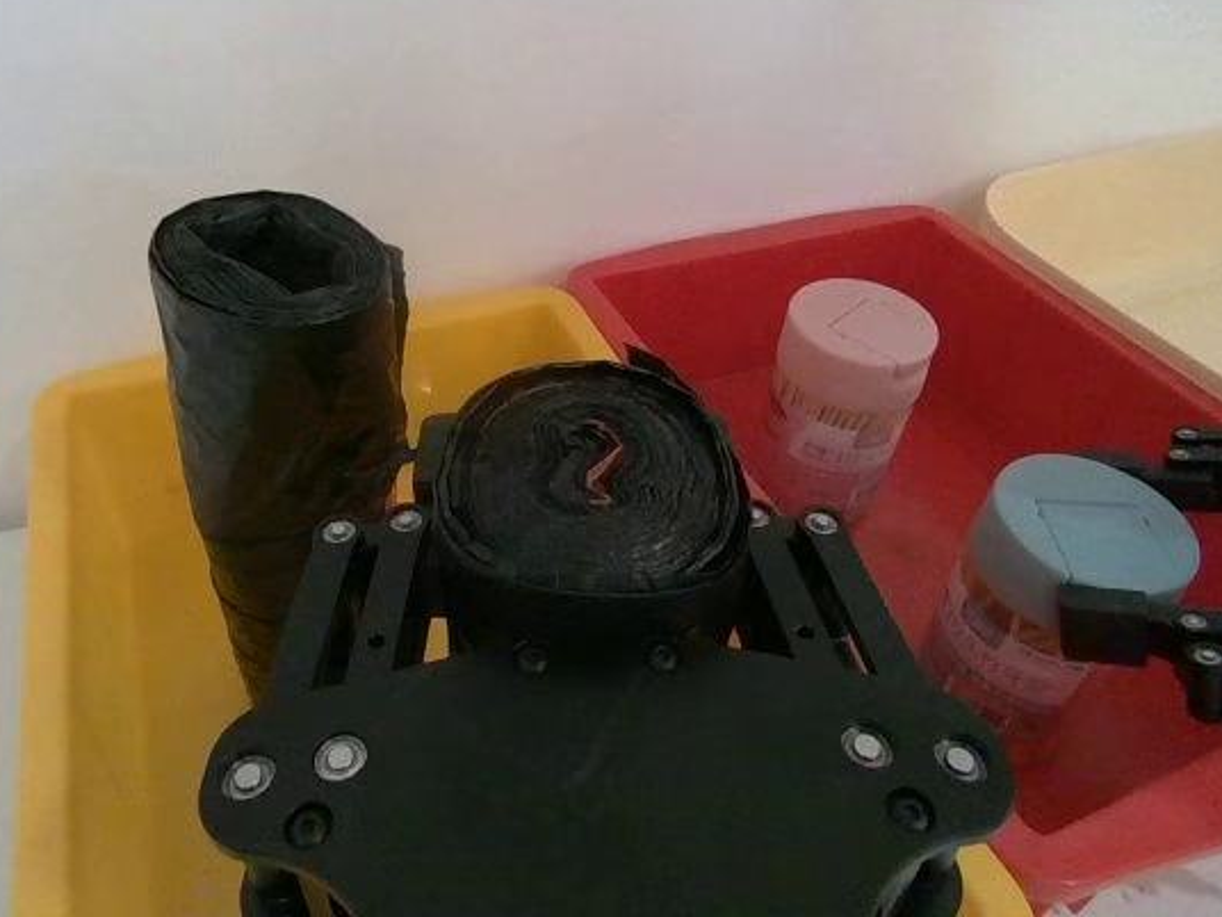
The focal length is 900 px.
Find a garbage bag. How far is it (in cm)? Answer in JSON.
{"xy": [279, 295], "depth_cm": 17.7}
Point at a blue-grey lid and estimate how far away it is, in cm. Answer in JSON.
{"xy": [1063, 518], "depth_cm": 24.6}
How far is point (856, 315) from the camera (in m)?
0.327
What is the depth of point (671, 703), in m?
0.119
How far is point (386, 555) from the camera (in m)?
0.146
